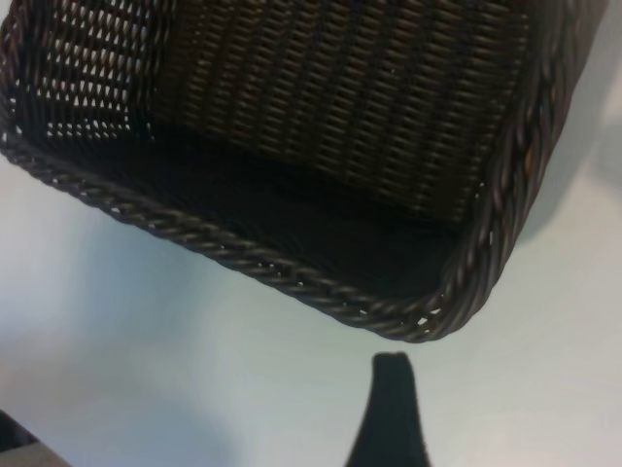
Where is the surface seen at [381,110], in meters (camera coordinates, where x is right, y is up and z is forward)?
(0.040, 0.067, 0.299)

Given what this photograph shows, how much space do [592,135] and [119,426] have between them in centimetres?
36.5

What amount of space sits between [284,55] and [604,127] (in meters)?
0.194

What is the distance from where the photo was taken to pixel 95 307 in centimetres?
38.9

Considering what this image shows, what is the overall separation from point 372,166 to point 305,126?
52mm

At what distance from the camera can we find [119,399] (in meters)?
0.369

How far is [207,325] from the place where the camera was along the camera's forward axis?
1.151 feet

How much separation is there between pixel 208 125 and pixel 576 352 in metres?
0.260

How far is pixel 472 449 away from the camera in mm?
274

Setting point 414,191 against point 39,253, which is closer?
point 414,191

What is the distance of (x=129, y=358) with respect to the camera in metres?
0.371

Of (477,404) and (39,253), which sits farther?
(39,253)

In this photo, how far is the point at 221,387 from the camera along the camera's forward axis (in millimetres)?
340

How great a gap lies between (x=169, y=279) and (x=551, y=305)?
0.832ft

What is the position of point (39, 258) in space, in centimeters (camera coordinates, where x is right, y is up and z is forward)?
(-22.9, -3.0, 41.9)

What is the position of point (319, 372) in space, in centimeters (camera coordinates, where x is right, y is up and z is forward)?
(0.3, -9.4, 31.6)

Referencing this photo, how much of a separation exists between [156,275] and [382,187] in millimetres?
186

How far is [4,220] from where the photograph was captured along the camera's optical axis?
445mm

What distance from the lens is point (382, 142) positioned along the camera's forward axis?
29.7 centimetres

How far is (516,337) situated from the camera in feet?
0.907

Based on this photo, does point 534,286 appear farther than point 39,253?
No
